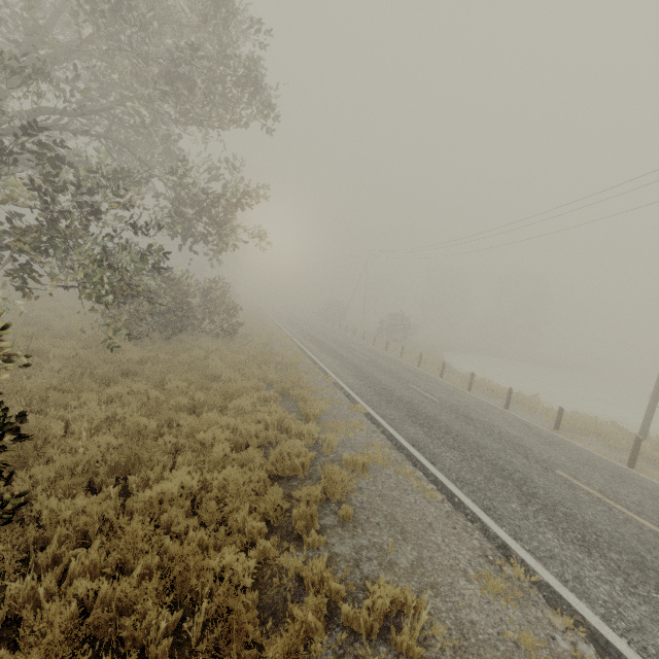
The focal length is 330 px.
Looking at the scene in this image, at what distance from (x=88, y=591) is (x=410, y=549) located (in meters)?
4.25

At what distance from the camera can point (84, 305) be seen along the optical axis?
73.4 ft

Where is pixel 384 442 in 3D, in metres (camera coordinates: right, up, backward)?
(1.51, -3.08, -9.01)

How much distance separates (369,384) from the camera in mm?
14336

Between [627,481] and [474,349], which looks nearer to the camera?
[627,481]

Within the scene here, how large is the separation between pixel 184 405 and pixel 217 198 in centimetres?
648

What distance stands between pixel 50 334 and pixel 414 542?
14.8m

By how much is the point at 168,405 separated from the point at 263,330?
19201 mm

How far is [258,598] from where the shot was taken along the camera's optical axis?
405cm

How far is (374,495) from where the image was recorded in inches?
253

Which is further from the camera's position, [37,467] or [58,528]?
[37,467]

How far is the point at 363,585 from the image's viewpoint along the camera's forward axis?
14.2ft

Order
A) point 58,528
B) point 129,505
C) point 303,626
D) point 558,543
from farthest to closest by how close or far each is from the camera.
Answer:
point 558,543 → point 129,505 → point 58,528 → point 303,626

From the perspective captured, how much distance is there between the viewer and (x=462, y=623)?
404cm

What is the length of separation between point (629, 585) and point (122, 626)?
6833 millimetres

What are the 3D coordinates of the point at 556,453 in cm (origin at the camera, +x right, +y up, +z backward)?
(682, -373, -990)

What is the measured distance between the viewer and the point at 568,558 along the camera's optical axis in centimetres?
530

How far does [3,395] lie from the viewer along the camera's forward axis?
734 cm

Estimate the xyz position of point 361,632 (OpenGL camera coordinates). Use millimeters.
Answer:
(365, -3408, -3703)

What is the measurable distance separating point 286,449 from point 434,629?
141 inches

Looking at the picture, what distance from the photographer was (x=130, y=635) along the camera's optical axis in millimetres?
3281

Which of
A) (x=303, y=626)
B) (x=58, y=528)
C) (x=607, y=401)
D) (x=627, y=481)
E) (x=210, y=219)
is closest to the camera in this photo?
(x=303, y=626)

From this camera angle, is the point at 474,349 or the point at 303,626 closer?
the point at 303,626
